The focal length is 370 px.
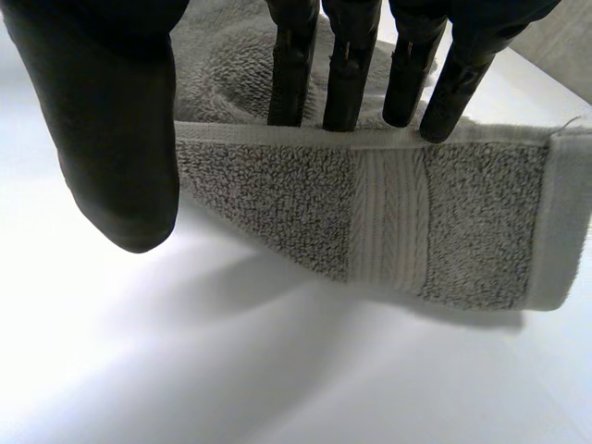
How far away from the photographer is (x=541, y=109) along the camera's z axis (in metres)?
0.517

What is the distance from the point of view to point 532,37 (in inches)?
24.08

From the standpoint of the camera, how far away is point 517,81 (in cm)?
56.0

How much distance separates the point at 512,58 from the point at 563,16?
0.084 m

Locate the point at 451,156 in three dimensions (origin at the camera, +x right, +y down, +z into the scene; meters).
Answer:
(0.096, -0.038, 0.220)

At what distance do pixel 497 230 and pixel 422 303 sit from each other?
0.073 metres

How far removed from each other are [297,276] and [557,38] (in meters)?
0.632

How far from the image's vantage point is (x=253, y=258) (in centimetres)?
26.0

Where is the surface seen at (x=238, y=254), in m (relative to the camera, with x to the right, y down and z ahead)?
(-0.039, 0.025, 0.259)

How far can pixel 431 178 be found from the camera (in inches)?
8.94

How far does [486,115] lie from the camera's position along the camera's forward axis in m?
0.493

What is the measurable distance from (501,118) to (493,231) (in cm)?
33.0

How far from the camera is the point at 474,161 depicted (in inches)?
8.60

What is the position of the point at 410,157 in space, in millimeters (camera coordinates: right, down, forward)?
(72, -38, 224)

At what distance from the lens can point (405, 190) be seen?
23.1cm

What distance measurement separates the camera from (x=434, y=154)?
0.221m
